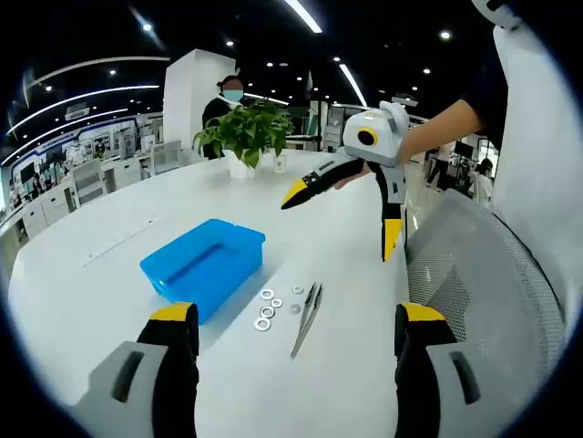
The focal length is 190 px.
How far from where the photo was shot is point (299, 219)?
0.460 meters

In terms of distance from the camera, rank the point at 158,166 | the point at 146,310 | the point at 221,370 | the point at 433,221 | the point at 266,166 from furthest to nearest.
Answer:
the point at 158,166 > the point at 266,166 > the point at 433,221 > the point at 146,310 > the point at 221,370

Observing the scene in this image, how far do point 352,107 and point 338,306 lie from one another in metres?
6.161

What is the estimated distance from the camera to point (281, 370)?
151mm

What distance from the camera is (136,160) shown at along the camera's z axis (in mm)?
1782

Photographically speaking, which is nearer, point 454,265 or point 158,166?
point 454,265

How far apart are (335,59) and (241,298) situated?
4.561 meters

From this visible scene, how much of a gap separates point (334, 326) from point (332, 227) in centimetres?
25.4

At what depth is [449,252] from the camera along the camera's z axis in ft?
0.821

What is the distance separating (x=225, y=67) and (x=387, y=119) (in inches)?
157.40

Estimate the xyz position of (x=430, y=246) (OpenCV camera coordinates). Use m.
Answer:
(0.268, 0.054, 0.312)

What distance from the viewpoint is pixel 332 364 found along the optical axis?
6.21 inches

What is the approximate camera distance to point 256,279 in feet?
0.899

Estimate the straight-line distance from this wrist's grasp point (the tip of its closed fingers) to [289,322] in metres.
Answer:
0.116

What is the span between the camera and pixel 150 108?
3.625m

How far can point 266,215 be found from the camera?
47.1 centimetres

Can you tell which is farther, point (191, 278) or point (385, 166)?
point (191, 278)

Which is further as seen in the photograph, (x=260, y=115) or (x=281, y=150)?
(x=281, y=150)

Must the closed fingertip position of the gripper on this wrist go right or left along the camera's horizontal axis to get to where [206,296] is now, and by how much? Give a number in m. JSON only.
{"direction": "left", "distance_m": 0.105}

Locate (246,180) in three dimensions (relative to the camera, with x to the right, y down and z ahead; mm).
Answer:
(-200, -160, 756)

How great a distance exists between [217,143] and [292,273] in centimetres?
61.9

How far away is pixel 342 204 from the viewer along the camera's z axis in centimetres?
56.5

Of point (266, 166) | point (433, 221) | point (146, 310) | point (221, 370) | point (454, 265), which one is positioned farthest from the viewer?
point (266, 166)

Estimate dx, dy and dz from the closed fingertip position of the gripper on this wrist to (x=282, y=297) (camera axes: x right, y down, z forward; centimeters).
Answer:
(-2.1, 4.8, 13.1)

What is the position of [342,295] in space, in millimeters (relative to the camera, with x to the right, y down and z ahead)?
(66, 107, 253)

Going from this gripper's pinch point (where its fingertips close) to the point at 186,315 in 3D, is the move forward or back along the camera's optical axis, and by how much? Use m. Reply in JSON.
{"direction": "back", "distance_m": 0.035}

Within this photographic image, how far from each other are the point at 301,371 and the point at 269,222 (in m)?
0.334
